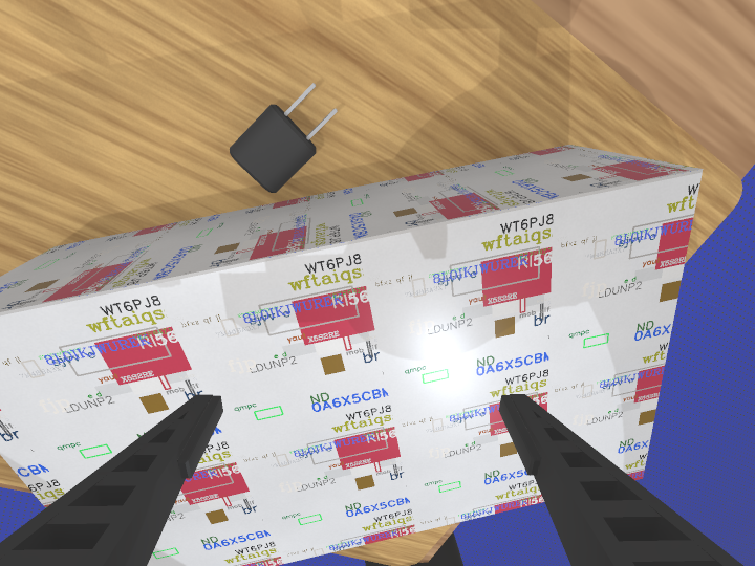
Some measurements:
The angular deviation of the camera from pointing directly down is 26 degrees.
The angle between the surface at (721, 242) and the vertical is 90 degrees.
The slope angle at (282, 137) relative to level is 0 degrees.
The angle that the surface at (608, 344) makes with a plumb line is 90 degrees.
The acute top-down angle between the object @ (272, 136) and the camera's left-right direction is 42 degrees.
